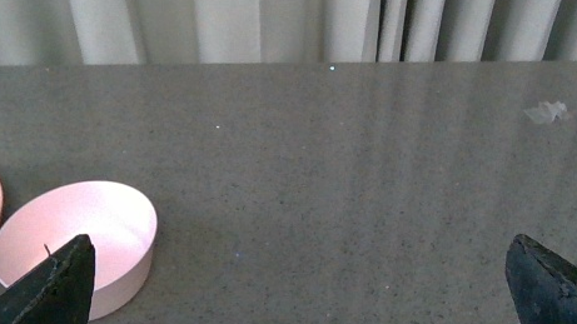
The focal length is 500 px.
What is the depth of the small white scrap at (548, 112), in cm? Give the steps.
Actual size ≈ 5.3 cm
Endpoints: (525, 112), (567, 112)
Size in pixels = 567 - 525 = 42 px
Depth = focal length * actual size / size in pixels = 500 * 5.3 / 42 = 63.1 cm
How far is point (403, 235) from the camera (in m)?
0.430
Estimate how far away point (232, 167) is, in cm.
51.8
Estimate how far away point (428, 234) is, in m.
0.431
